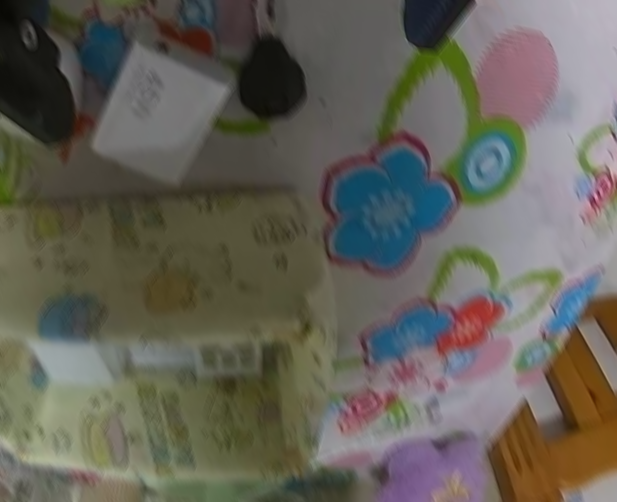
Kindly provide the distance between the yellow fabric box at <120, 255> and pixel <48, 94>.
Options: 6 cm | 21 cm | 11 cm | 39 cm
11 cm
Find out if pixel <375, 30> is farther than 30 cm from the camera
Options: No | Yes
No
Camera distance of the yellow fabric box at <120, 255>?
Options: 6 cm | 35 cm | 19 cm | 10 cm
19 cm
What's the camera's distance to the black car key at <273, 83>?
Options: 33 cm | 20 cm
20 cm
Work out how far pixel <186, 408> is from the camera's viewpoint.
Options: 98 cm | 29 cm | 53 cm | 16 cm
29 cm
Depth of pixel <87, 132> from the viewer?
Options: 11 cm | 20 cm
20 cm
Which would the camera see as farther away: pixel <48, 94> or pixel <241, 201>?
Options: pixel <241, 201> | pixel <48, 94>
pixel <241, 201>
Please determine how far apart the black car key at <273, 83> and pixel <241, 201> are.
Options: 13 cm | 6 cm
6 cm
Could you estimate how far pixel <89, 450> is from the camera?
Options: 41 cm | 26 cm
26 cm
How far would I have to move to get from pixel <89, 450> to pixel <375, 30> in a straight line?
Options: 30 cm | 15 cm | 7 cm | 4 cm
30 cm
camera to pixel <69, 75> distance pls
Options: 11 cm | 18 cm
18 cm
